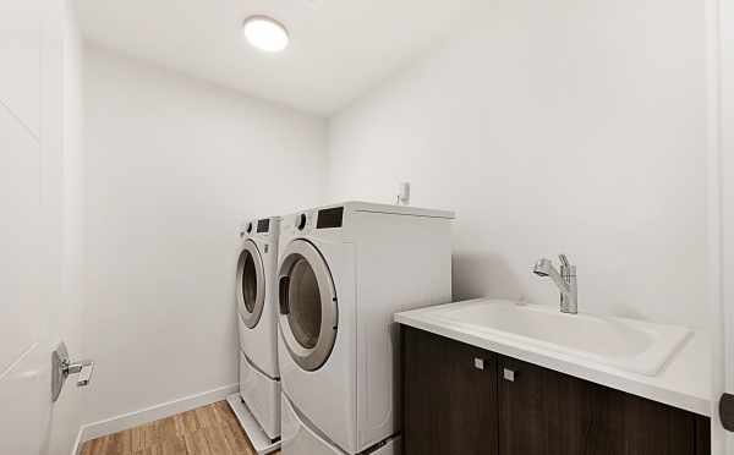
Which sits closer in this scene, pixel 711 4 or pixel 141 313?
pixel 711 4

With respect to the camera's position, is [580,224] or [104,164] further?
[104,164]

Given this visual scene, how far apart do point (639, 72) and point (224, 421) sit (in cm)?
288

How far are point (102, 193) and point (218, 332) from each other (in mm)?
1224

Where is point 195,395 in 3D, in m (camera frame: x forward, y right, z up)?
(2.16, -1.25, -1.22)

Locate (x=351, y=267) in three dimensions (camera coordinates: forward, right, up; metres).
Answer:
(1.15, -0.06, -0.15)

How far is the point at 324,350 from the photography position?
1199 mm

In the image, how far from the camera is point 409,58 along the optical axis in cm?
209

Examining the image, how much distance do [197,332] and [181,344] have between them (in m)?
0.12

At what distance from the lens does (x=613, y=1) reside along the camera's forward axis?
1206 millimetres

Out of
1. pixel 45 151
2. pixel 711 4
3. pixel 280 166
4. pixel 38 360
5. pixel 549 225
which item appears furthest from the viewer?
pixel 280 166

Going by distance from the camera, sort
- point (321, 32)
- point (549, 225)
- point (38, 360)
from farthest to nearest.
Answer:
point (321, 32)
point (549, 225)
point (38, 360)

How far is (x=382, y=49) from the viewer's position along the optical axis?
1995 mm

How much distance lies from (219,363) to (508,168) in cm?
241

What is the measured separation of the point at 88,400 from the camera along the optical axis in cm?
184

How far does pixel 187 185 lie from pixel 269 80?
40.3 inches

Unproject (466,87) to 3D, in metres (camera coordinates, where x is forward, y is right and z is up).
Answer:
(1.76, 0.59, 0.83)

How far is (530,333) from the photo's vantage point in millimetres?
1292

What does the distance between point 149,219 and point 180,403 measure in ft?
4.29

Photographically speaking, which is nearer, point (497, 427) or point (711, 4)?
point (711, 4)

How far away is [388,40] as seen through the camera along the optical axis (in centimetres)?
191

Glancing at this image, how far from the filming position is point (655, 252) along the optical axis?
109 cm

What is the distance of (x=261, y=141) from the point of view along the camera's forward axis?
2.57 m
